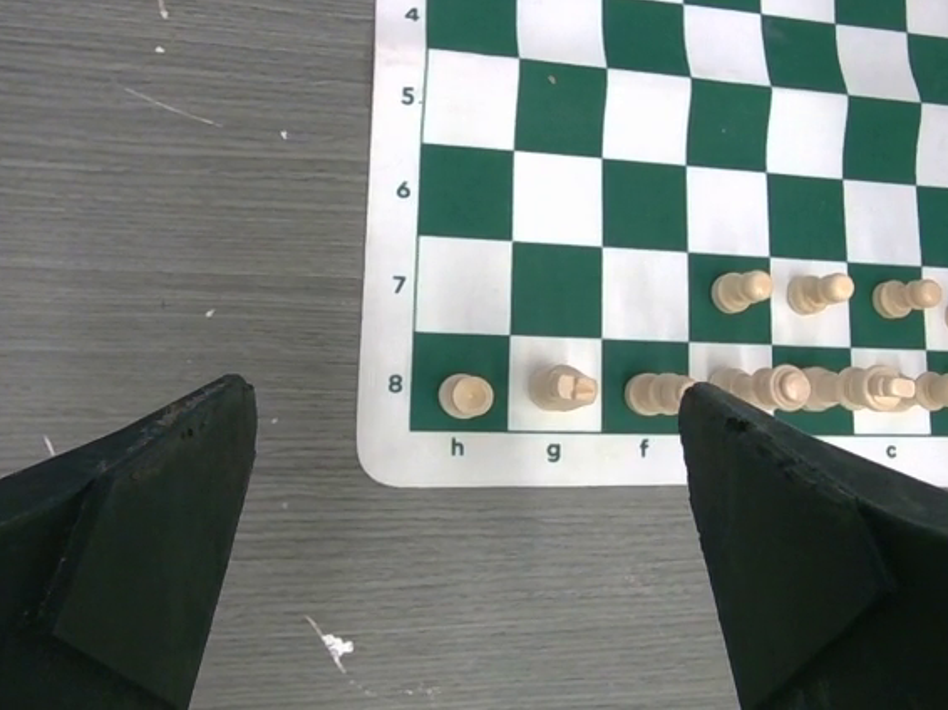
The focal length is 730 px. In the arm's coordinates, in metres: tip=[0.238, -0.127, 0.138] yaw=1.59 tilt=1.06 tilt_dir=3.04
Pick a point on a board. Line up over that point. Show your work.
Board: at (700, 91)
Spot straight below the gripper: (402, 419)
Gap right in the image ≈ 0.123 m
Gap up in the image ≈ 0.137 m
Image right, in the arm's axes = (cos(yaw), sin(yaw)) = (cos(1.59), sin(1.59)) = (-0.019, 1.000)
Image up, in the arm's axes = (-sin(yaw), cos(yaw)) = (-1.000, -0.019)
Move = gap right · image right + gap up · image up = 0.123 · (-0.019, 1.000) + 0.137 · (-1.000, -0.019) = (-0.139, 0.120) m
New position = tip + move = (0.238, -0.127) + (-0.139, 0.120) = (0.099, -0.007) m
Length of the move = √((-0.139)² + 0.120²) = 0.184 m
Already lined up (within 0.02 m)? 0.184 ≥ 0.02, so no
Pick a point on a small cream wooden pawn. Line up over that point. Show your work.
Small cream wooden pawn: at (814, 292)
Spot straight below the gripper: (402, 419)
Gap right in the image ≈ 0.164 m
Gap up in the image ≈ 0.051 m
Image right, in the arm's axes = (cos(yaw), sin(yaw)) = (cos(1.59), sin(1.59)) = (-0.019, 1.000)
Image up, in the arm's axes = (-sin(yaw), cos(yaw)) = (-1.000, -0.019)
Move = gap right · image right + gap up · image up = 0.164 · (-0.019, 1.000) + 0.051 · (-1.000, -0.019) = (-0.054, 0.163) m
New position = tip + move = (0.238, -0.127) + (-0.054, 0.163) = (0.184, 0.036) m
Length of the move = √((-0.054)² + 0.163²) = 0.172 m
Already lined up (within 0.02 m)? 0.172 ≥ 0.02, so no
